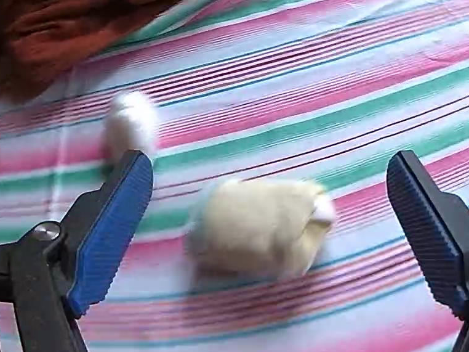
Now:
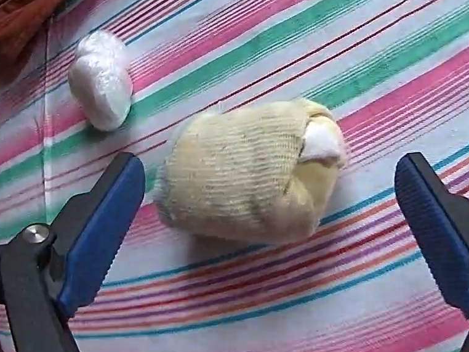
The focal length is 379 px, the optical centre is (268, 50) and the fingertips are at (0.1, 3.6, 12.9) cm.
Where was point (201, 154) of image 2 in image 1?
[236, 205]
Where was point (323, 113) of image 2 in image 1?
[325, 192]
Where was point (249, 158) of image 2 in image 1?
[273, 213]
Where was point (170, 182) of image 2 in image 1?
[207, 223]
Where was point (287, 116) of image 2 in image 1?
[303, 189]
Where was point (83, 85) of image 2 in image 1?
[120, 133]
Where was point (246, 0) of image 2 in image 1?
[265, 101]
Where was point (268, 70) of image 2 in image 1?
[276, 157]
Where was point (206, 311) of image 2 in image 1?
[199, 329]
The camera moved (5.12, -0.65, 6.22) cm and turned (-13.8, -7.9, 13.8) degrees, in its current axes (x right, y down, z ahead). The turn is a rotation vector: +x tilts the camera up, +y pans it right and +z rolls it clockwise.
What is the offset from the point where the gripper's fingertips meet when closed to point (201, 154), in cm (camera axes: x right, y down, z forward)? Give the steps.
Match in image 1: (236, 205)
Lens distortion: large, but it mostly cancels out here
With the camera's turn undone = (236, 205) rotated by (13.8, 7.9, -13.8) degrees = (314, 104)
Parallax in x = 314 − 201 = 113 px
Pixels from centre = 314 − 268 = 46 px
Depth = (focal length × move right − pixels from centre × move ahead) ÷ parallax = (379 × 5.12 − 46 × 6.22) ÷ 113 = (1940.48 − 286.12) ÷ 113 = 1654.36 ÷ 113 = 14.6 cm
Right of the camera ≈ -2.7 cm
Down from the camera ≈ 4.1 cm
Offset = (right, down, depth) − fingertips = (-2.7, 4.1, 14.6) − (0.1, 3.6, 12.9) = (-2.8, 0.5, 1.7) cm
Between the fingers? no
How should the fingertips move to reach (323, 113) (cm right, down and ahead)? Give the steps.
Match in image 1: (325, 192)
Lens distortion: too large to triangulate
Depth by eye ≈ 14.1 cm
Right of the camera = (x − centre x) × depth ÷ focal length = (323 − 268) × 14.1 ÷ 379 = 2.0 cm
Down from the camera = (y − centre y) × depth ÷ focal length = (113 − 50) × 14.1 ÷ 379 = 2.3 cm
Offset = (right, down, depth) − fingertips = (2.0, 2.3, 14.1) − (0.1, 3.6, 12.9) = (1.9, -1.3, 1.2) cm
Between the fingers? maybe
